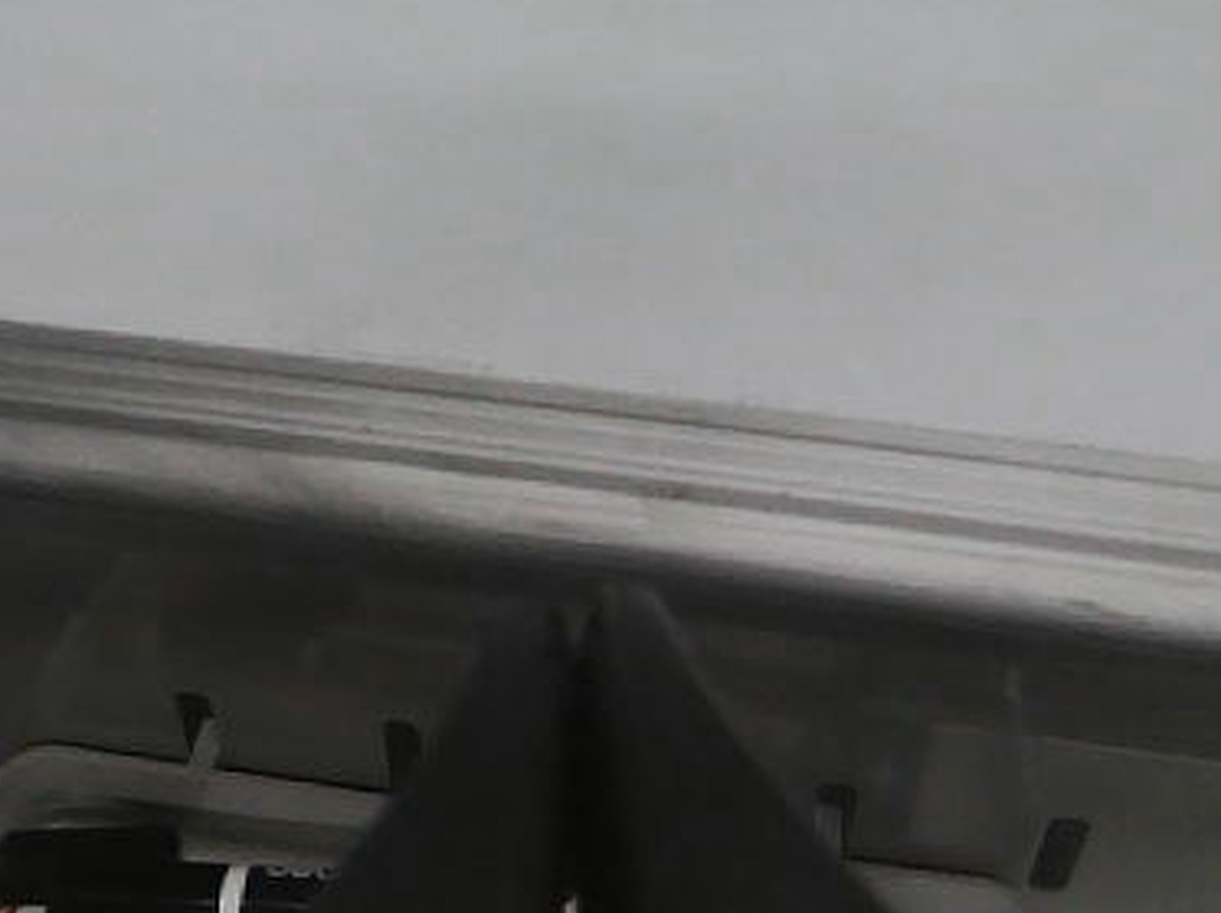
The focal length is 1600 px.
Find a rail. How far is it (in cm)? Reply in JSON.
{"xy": [577, 479], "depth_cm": 20.4}
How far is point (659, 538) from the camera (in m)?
0.203
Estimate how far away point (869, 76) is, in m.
0.202
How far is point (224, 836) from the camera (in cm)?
31.8
